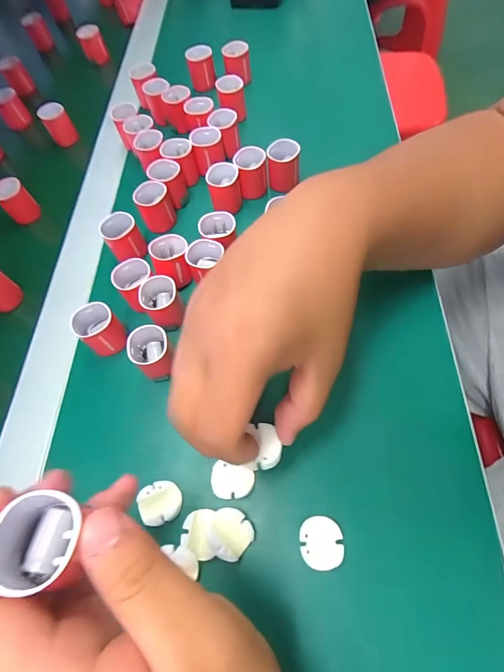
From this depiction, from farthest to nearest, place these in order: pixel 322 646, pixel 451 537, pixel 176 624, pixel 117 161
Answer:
pixel 117 161 → pixel 451 537 → pixel 322 646 → pixel 176 624

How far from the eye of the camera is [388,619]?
202 millimetres

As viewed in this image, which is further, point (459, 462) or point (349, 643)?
point (459, 462)

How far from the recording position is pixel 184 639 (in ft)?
0.377

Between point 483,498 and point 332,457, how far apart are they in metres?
0.096

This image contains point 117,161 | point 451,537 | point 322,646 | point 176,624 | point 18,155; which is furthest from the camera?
point 18,155

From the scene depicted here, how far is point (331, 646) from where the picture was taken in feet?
0.639

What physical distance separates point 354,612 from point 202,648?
5.10 inches

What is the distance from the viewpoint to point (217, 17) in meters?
0.518

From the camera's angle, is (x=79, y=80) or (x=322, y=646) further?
(x=79, y=80)

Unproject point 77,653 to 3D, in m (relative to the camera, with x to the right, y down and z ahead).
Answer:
(-0.054, 0.098, 0.110)

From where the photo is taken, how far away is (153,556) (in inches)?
5.02

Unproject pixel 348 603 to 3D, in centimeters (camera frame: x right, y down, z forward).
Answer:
(5.6, 15.5, 20.6)

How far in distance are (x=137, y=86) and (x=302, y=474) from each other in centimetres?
45.5

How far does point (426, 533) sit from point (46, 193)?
565mm

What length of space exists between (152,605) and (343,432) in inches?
6.73

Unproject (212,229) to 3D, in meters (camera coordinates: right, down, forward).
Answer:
(-0.035, -0.093, 0.313)

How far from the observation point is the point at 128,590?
0.118m

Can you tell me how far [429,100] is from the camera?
105.2 cm

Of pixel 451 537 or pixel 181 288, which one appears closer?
pixel 451 537

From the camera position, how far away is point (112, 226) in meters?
0.311

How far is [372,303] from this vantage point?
0.278 metres

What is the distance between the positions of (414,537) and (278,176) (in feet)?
1.019
